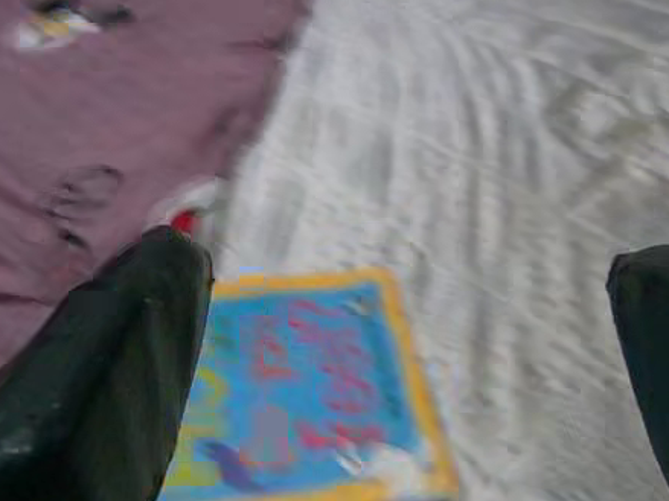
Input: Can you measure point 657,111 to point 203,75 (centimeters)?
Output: 43.7 cm.
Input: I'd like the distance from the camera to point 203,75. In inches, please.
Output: 24.3 in.
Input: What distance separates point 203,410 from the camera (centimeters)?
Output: 35.3 cm.
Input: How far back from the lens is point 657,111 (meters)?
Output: 0.559 m.
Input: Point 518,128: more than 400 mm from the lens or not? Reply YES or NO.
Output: YES.
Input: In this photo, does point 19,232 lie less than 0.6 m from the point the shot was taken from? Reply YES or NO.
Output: YES.
